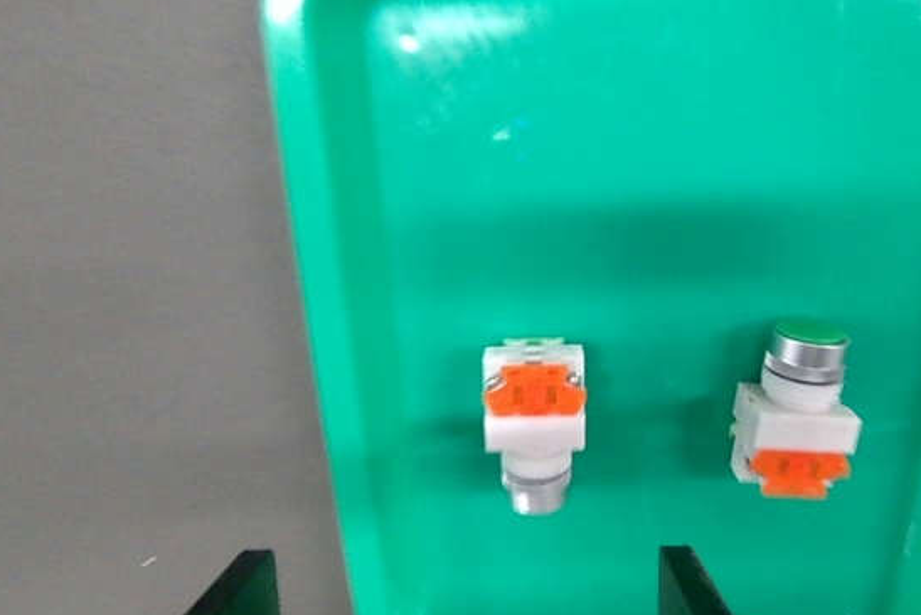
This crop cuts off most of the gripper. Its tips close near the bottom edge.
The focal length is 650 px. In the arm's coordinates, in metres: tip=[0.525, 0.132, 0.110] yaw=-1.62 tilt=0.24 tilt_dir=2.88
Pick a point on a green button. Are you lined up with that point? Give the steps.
Green button: at (803, 329)
Where the gripper would land: (494, 446)
Offset right in the picture ≈ 0.114 m
Offset up in the picture ≈ 0.039 m
Picture right, in the arm's axes = (cos(yaw), sin(yaw)) = (cos(-1.62), sin(-1.62)) = (-0.049, -0.999)
Picture up, in the arm's axes = (-sin(yaw), cos(yaw)) = (0.999, -0.049)
Move = offset right × picture right + offset up × picture up = 0.114 × (-0.049, -0.999) + 0.039 × (0.999, -0.049) = (0.033, -0.116) m
Goal = tip + move = (0.525, 0.132) + (0.033, -0.116) = (0.558, 0.016) m
Length of the move = √(0.033² + (-0.116)²) = 0.121 m
Lined up (within 0.02 m)? 0.121 ≥ 0.02, so no
